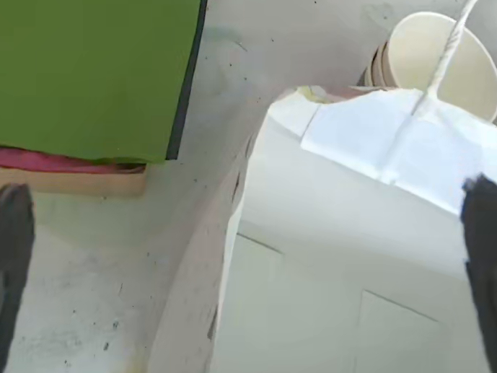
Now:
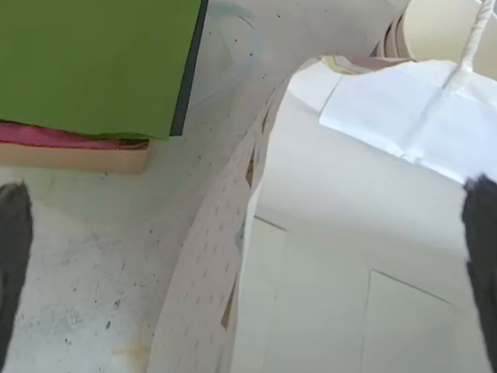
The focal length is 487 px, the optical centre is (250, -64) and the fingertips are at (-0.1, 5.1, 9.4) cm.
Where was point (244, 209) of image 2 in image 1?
[227, 227]
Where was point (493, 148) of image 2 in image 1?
[462, 170]
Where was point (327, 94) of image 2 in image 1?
[306, 120]
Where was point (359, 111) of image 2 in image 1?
[337, 136]
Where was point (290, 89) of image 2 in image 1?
[270, 116]
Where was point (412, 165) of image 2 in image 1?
[387, 186]
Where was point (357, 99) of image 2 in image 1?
[334, 124]
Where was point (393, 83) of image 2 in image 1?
[366, 110]
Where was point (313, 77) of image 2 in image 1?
[292, 105]
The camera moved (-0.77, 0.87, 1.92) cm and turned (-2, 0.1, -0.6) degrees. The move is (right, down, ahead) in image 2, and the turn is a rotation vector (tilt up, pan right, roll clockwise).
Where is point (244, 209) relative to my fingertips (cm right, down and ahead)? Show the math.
Same point in image 1: (227, 227)
Lens distortion: small
With the camera's turn undone = (227, 227) rotated by (2, -0.1, 0.6) degrees = (224, 204)
Parallax in x = 224 - 244 = -20 px
Pixels from centre = 224 - 250 = -26 px
Depth = (focal length · move right - pixels from centre · move ahead) / parallax = (487 · (-0.77) - (-26) · 1.92) / (-20) = (-374.99 - (-49.92)) / (-20) = -325.07 / (-20) = 16.3 cm
Right of the camera ≈ -0.2 cm
Down from the camera ≈ 8.6 cm
From the fingertips = (right, down, depth) - fingertips = (-0.2, 8.6, 16.3) - (-0.1, 5.1, 9.4) = (-0.1, 3.5, 6.9) cm
If I closed now, would that point be between the fingertips? no
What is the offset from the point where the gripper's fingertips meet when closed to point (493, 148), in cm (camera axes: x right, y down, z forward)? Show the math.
Same point in image 1: (462, 170)
Lens distortion: small
With the camera's turn undone = (462, 170) rotated by (2, -0.1, 0.6) degrees = (455, 151)
Parallax in x = 455 - 493 = -38 px
Pixels from centre = 455 - 250 = 205 px
Depth = (focal length · move right - pixels from centre · move ahead) / parallax = (487 · (-0.77) - 205 · 1.92) / (-38) = (-374.99 - 393.6) / (-38) = -768.59 / (-38) = 20.2 cm
Right of the camera ≈ 10.1 cm
Down from the camera ≈ 8.3 cm
From the fingertips = (right, down, depth) - fingertips = (10.1, 8.3, 20.2) - (-0.1, 5.1, 9.4) = (10.2, 3.2, 10.8) cm
If I closed now, would that point be between the fingertips? no
